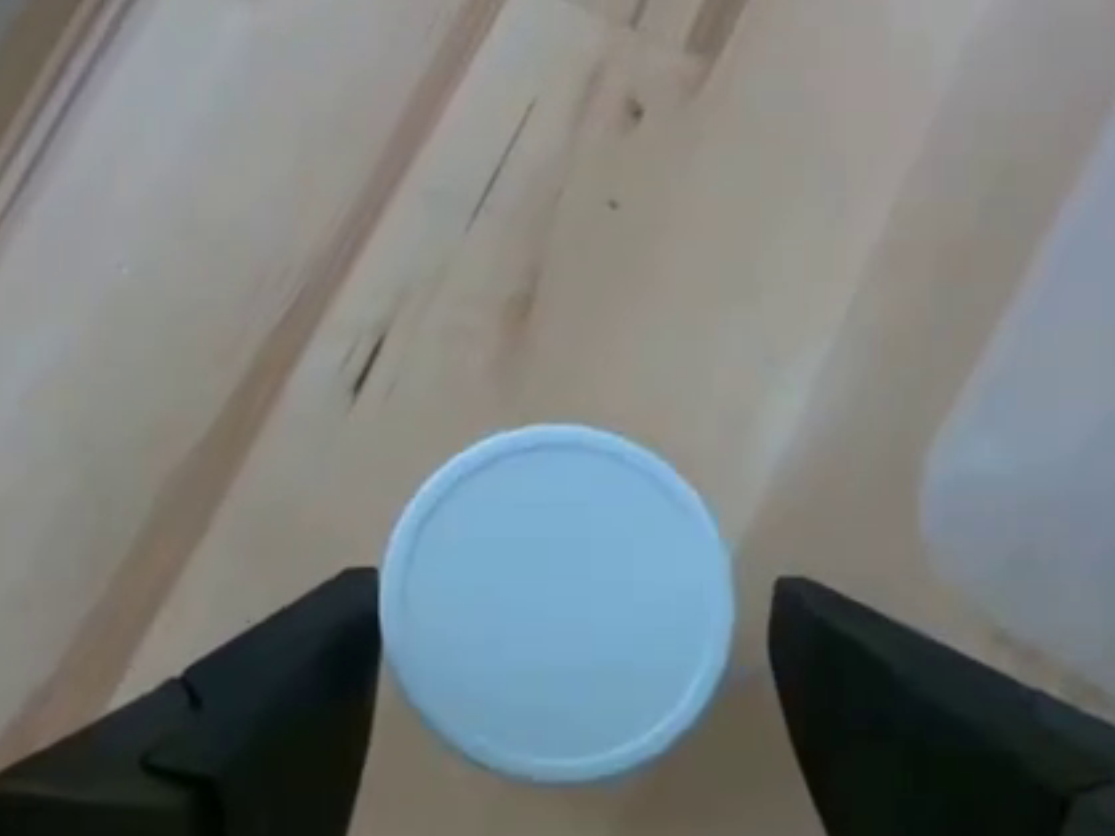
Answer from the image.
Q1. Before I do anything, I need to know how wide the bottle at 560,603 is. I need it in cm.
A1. It's about 3.4 cm across.

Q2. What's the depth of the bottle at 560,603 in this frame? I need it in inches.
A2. It's 3.2 in away.

